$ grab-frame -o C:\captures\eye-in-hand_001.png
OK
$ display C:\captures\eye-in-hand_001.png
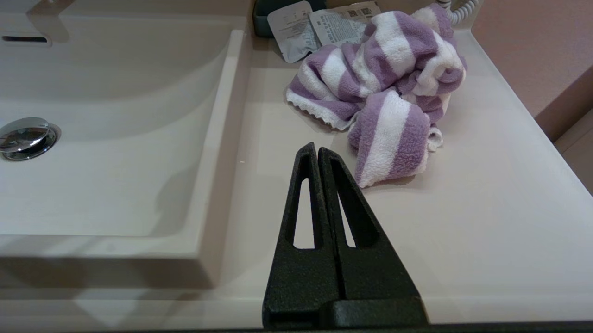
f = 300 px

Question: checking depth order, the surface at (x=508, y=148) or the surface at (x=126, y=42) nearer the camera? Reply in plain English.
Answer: Looks like the surface at (x=508, y=148).

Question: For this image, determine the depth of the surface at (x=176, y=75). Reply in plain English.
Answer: 408 mm from the camera.

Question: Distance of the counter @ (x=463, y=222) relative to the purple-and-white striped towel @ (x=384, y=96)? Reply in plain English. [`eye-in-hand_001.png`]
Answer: Estimated: 139 mm.

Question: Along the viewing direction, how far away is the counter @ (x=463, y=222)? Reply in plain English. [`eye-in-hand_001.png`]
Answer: It's about 277 mm away.

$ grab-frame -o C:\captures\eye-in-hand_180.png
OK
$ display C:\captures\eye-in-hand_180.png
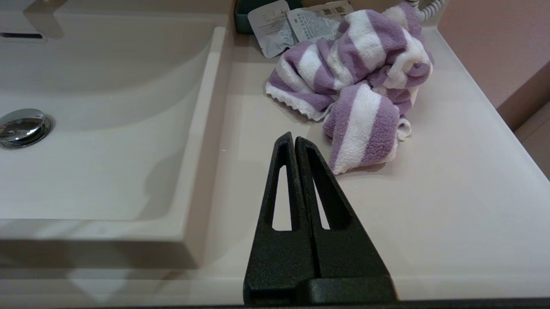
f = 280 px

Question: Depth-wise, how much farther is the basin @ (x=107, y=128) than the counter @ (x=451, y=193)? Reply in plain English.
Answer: 96 mm farther.

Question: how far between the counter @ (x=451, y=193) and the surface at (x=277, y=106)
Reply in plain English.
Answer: Roughly 218 mm.

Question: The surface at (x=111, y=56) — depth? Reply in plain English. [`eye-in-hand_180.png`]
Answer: Looks like 405 mm.

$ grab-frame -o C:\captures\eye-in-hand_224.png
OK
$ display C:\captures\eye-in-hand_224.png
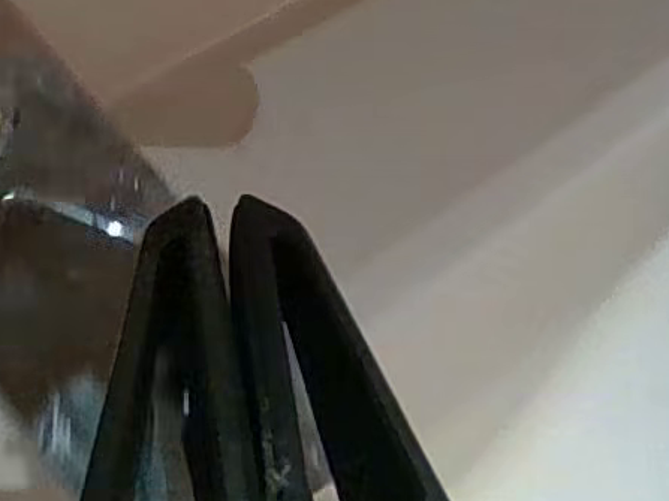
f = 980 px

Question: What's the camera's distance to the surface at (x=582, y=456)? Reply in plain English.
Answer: Roughly 378 mm from the viewpoint.

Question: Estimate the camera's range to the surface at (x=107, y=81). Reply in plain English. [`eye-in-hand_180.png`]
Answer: 420 mm from the camera.

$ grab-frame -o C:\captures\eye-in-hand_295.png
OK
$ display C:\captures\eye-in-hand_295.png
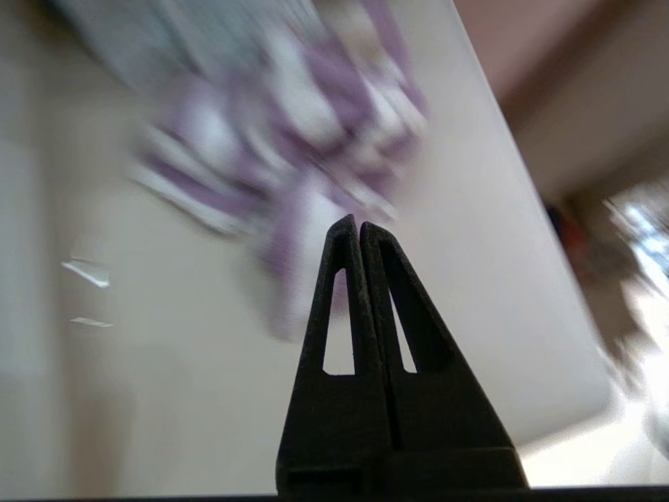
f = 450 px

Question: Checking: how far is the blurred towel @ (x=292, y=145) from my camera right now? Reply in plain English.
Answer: About 285 mm.

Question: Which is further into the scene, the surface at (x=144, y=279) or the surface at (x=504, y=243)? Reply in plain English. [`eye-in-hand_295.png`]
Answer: That would be the surface at (x=504, y=243).

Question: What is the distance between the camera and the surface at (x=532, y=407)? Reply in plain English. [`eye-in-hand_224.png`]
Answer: Around 382 mm.

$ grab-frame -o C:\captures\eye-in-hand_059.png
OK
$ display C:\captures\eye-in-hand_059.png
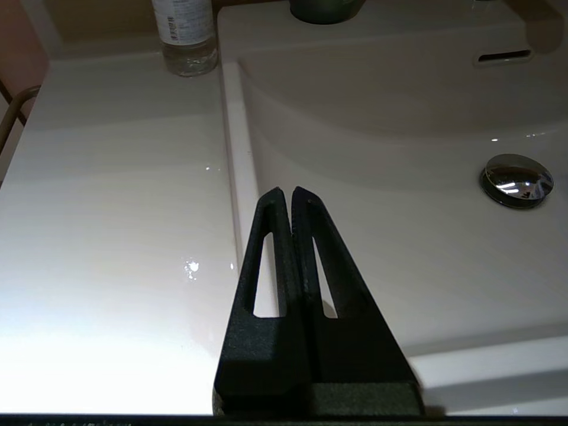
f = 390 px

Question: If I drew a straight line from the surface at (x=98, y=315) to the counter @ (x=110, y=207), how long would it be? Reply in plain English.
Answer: Around 103 mm.

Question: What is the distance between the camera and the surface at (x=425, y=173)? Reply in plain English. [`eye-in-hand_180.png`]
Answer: I'd estimate 301 mm.

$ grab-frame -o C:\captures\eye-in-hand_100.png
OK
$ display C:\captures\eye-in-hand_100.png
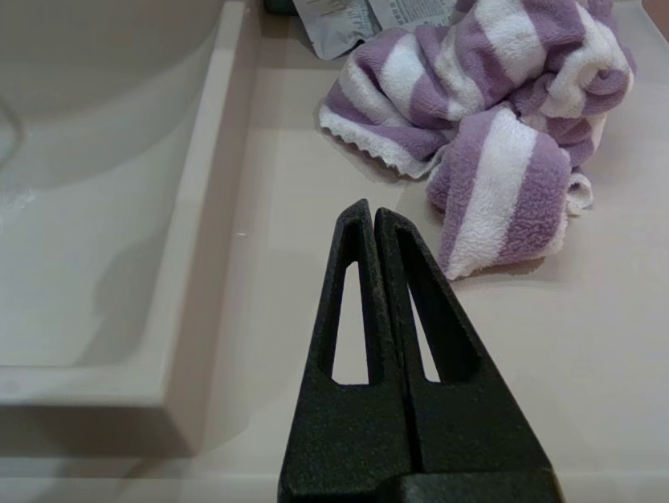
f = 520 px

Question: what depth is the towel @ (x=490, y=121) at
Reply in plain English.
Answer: Maybe 279 mm.

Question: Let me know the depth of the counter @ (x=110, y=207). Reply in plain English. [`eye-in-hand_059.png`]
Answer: It's roughly 332 mm from the lens.

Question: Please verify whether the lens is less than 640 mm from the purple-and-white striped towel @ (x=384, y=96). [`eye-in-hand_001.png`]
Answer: yes

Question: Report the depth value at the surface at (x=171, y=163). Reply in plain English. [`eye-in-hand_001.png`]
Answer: I'd say 334 mm.

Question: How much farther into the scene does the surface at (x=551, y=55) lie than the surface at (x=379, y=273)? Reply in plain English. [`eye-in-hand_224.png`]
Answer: 59 mm behind.

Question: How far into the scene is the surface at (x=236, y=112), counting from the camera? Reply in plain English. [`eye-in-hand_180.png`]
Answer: Maybe 347 mm.

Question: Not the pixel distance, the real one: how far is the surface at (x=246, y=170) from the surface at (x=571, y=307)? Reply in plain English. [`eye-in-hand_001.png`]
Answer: It's about 298 mm.

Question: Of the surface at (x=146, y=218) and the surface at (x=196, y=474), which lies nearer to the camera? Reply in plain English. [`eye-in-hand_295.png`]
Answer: The surface at (x=196, y=474) is nearer.

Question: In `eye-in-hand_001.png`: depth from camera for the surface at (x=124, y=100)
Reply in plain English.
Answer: It's about 422 mm away.

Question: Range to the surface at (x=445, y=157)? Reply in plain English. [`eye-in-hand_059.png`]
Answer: 468 mm from the camera.

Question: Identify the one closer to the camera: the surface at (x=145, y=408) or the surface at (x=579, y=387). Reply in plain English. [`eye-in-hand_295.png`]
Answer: The surface at (x=145, y=408) is the nearer one.

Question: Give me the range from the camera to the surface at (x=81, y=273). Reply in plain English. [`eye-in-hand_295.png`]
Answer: About 302 mm.

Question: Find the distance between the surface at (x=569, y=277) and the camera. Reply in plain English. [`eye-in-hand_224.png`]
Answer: Maybe 375 mm.

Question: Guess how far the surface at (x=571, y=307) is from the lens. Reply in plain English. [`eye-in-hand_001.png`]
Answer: About 232 mm.

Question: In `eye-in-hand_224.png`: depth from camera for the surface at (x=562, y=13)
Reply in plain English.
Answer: Close to 378 mm.

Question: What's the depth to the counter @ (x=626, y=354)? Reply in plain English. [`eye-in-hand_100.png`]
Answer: It's 269 mm away.

